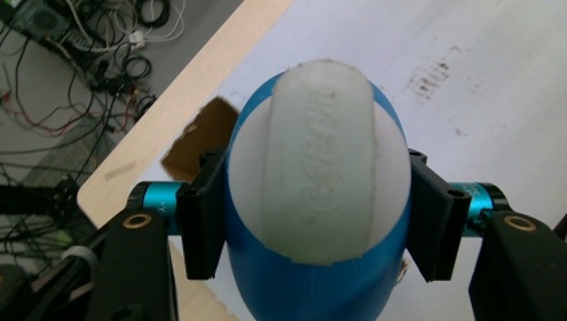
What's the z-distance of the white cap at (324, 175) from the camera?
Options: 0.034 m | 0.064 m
0.064 m
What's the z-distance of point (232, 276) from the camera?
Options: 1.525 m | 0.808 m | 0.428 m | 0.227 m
0.428 m
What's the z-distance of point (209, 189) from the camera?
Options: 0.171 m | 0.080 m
0.080 m
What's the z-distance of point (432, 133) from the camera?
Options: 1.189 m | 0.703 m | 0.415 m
0.415 m
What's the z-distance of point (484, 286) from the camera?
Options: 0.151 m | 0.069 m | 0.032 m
0.069 m
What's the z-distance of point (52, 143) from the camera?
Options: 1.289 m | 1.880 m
1.289 m
